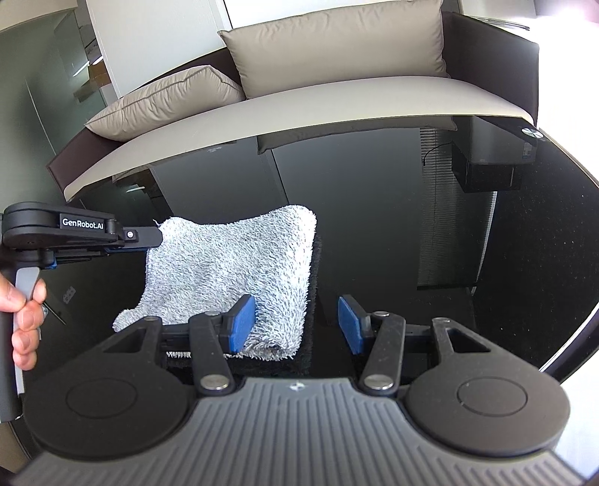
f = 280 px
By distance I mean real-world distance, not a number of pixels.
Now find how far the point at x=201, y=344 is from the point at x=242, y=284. 9.8 cm
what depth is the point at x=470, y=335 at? 7.1 cm
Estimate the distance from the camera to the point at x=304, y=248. 18.4 cm
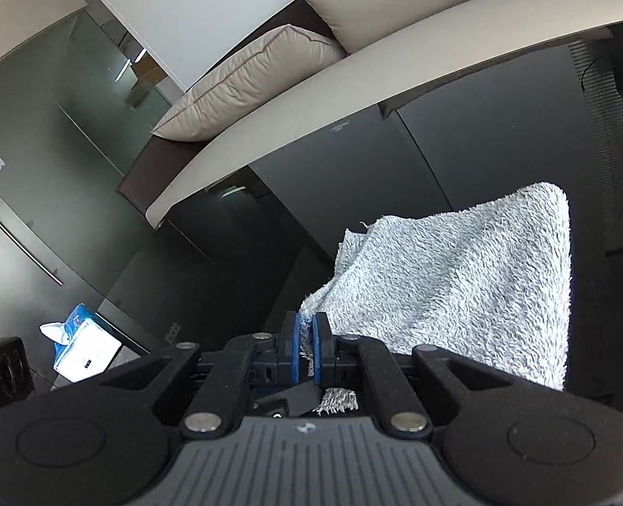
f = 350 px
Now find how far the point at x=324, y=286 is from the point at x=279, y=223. 16.6 cm
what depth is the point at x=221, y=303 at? 37.3 cm
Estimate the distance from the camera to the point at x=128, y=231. 284.8 cm
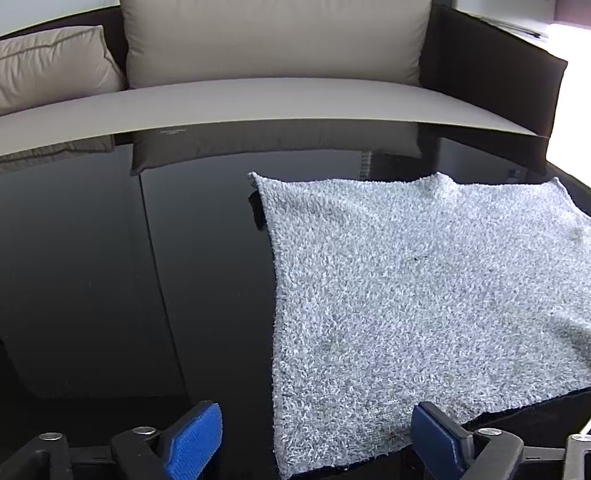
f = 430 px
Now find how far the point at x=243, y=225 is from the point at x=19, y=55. 117.2 cm
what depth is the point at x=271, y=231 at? 30.3 cm
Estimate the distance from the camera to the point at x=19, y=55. 100.0 cm
